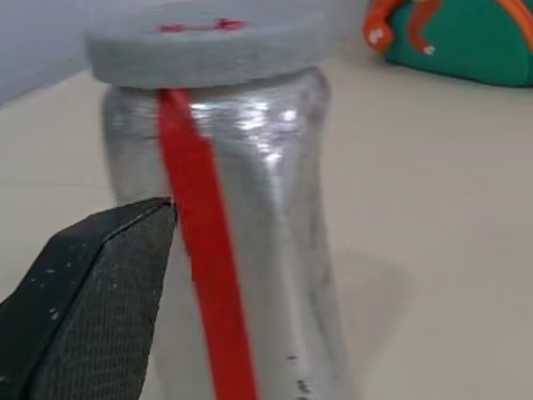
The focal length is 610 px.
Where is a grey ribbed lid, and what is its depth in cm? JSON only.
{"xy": [176, 44], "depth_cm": 12.0}
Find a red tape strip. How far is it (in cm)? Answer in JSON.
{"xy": [193, 178], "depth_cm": 12.5}
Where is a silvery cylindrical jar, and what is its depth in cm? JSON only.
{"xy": [218, 98], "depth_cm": 12.3}
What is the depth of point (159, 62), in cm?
12.1
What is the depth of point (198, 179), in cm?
12.5
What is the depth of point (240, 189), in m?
0.127
